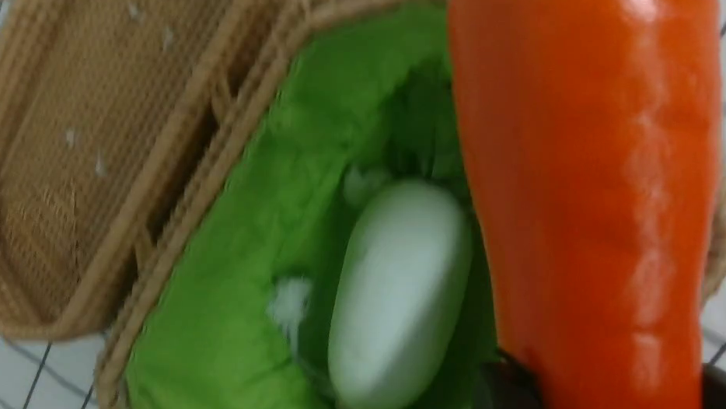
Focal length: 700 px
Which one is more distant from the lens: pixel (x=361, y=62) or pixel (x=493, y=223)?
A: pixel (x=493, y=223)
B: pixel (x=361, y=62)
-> B
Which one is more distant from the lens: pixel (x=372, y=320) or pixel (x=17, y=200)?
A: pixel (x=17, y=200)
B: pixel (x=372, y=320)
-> A
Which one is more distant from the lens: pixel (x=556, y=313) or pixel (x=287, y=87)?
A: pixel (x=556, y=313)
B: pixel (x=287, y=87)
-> B
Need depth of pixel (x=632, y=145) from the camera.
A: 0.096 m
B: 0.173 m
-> A
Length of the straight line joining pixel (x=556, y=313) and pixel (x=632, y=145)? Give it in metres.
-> 0.025 m
